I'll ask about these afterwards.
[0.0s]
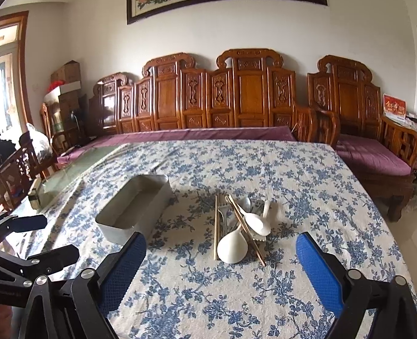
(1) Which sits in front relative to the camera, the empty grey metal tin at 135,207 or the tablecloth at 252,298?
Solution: the tablecloth
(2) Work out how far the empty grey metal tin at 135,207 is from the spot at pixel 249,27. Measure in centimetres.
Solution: roughly 153.8 centimetres
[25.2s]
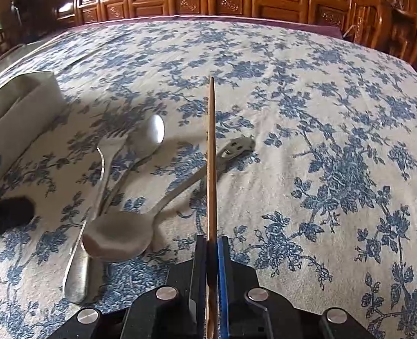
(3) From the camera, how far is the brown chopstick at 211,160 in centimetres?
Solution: roughly 15.7 centimetres
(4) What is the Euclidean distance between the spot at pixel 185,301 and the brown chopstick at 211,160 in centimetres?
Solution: roughly 9.6 centimetres
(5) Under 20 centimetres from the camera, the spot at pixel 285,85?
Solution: no
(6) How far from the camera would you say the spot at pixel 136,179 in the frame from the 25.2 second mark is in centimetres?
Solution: roughly 20.2 centimetres
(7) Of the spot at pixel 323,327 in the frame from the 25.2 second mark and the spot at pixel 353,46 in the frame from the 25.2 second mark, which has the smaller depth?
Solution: the spot at pixel 323,327 in the frame from the 25.2 second mark
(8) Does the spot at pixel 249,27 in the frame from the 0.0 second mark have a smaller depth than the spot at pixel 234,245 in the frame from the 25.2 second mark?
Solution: no
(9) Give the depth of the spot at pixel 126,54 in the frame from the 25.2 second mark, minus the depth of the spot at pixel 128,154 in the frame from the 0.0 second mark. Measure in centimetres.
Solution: -42.5 centimetres
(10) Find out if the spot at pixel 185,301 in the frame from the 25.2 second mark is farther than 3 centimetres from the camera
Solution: yes
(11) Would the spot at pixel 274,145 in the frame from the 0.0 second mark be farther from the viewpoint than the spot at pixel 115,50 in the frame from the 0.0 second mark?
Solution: no
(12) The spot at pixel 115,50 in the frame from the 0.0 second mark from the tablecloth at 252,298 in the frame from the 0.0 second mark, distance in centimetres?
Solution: roughly 220.4 centimetres
